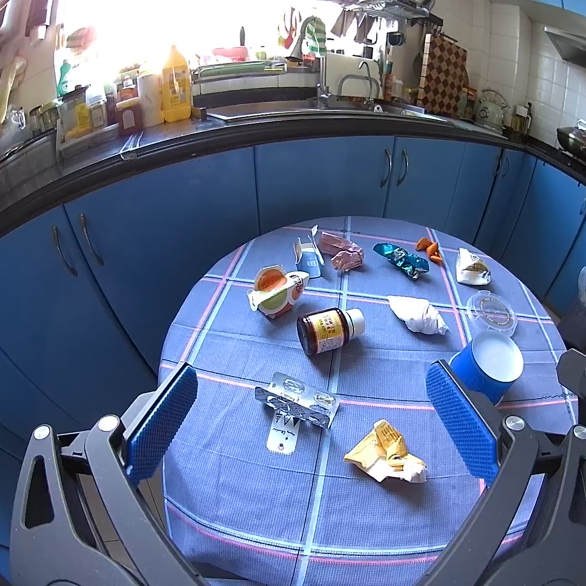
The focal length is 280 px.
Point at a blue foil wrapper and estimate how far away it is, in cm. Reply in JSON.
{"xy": [413, 265], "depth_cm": 39.5}
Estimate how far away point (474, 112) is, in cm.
121.7
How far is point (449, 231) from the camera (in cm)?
102.0
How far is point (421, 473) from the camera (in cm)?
17.4
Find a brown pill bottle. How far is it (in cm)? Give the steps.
Location: (325, 330)
Opposite edges: (326, 310), (337, 348)
Apparent size = √((337 − 326)² + (348 − 310)²) = 40 px
Actual size ≈ 4.1 cm
Depth = focal length × actual size / apparent size = 280 × 4.1 / 40 = 28.7 cm
